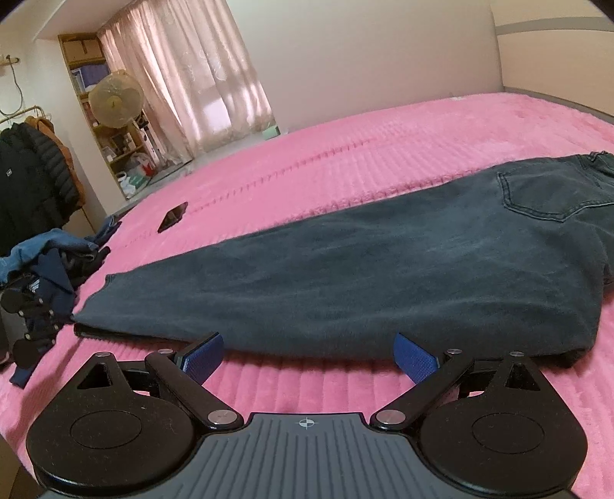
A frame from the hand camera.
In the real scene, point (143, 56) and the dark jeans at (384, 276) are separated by 274.2 cm, point to point.
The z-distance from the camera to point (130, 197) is 200.7 cm.
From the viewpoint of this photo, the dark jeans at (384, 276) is 24.4 cm away.
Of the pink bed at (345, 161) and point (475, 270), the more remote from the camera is the pink bed at (345, 161).
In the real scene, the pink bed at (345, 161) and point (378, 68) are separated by 87.9 cm, point to point.
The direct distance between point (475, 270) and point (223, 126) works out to 234.7 cm.
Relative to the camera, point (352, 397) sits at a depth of 17.4 cm.
